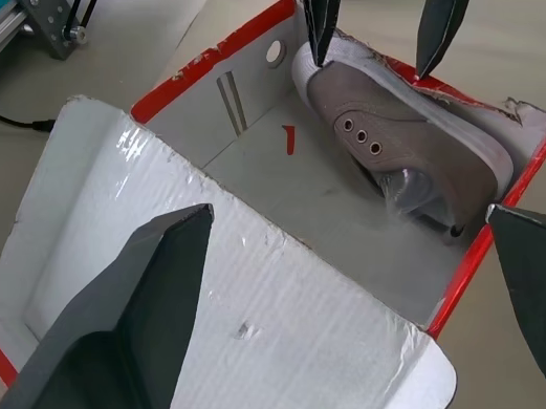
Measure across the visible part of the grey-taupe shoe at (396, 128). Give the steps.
True size: about 5.7 cm
Edge pixels: (367, 170), (421, 94)
Size in the image = sqrt((421 - 367)^2 + (170 - 94)^2) = 93 px
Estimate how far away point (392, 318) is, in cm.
15.8
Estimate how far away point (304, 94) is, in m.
0.282
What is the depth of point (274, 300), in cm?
17.4
